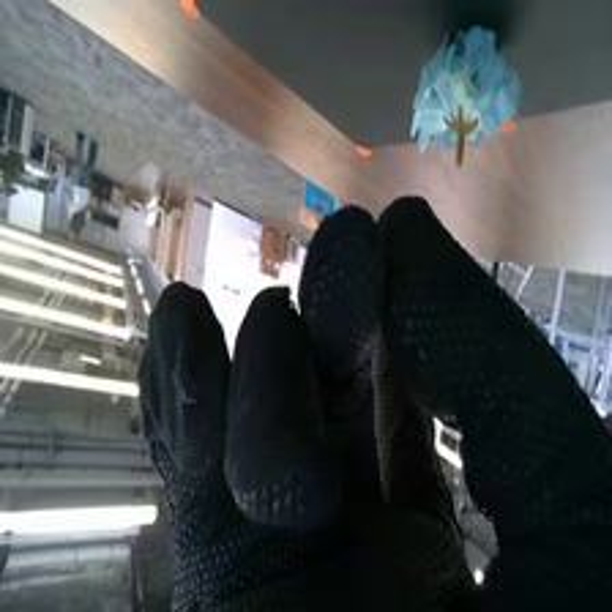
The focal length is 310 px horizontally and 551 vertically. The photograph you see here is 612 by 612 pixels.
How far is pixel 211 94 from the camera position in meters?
0.312

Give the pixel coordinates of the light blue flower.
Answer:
(468, 88)
